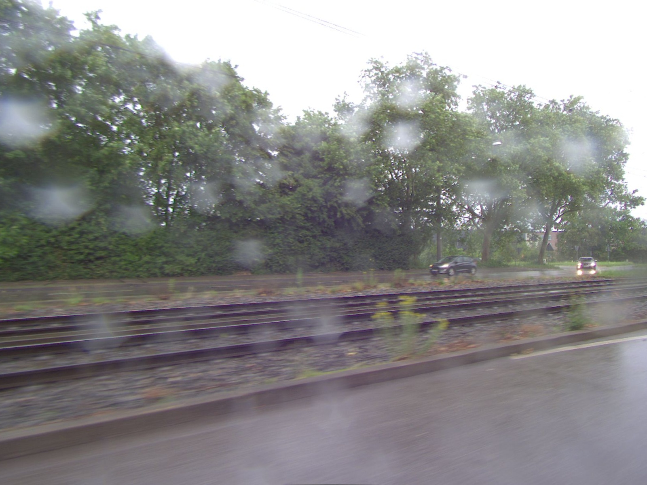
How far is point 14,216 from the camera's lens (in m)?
21.0

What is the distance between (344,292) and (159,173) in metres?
15.4

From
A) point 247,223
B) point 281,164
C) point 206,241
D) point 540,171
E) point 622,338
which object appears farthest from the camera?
point 540,171

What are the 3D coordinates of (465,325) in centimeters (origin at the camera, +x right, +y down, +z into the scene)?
(281, 157, 778)

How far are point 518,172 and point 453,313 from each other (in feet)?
97.8

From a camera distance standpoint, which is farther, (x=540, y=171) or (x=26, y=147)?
(x=540, y=171)

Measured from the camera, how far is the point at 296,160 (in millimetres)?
30602

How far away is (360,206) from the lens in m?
31.5

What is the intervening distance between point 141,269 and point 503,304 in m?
20.2

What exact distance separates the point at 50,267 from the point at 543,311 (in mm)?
23074

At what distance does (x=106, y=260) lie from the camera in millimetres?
22705

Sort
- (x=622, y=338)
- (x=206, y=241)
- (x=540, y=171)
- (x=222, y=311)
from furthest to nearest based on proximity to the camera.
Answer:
(x=540, y=171)
(x=206, y=241)
(x=222, y=311)
(x=622, y=338)

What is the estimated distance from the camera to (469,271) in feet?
58.6

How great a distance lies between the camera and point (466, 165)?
3459 cm

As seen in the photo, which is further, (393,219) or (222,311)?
(393,219)

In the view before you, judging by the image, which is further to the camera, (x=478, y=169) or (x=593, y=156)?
(x=593, y=156)

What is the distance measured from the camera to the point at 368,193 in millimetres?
31502

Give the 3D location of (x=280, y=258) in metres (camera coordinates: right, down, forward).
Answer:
(-3.03, 1.11, 28.16)

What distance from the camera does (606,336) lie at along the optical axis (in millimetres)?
6569

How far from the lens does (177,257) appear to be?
80.3ft

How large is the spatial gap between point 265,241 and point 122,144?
34.0ft

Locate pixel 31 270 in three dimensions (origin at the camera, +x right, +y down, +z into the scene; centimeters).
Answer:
(-1503, 140, 2087)

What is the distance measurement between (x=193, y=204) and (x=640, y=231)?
8806 centimetres
